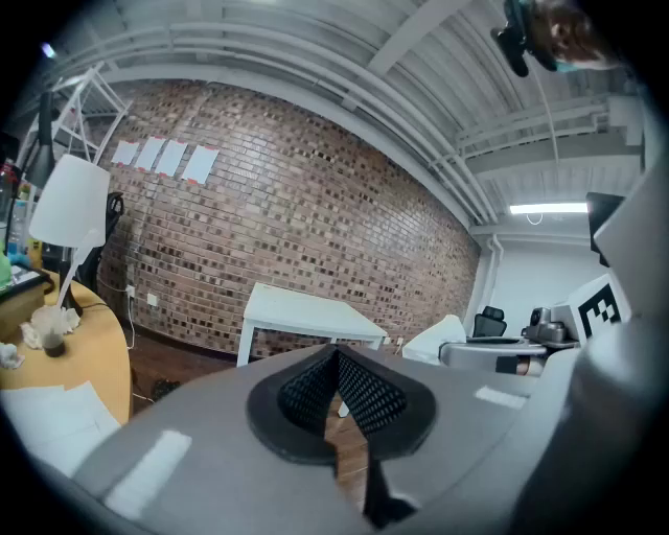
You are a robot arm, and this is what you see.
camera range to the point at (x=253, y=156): 100.1 centimeters
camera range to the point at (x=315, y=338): 138.7 centimeters
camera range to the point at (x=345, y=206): 135.1 centimeters
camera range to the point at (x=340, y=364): 9.8 centimeters
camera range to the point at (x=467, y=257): 240.3 centimeters
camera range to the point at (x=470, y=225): 233.9 centimeters
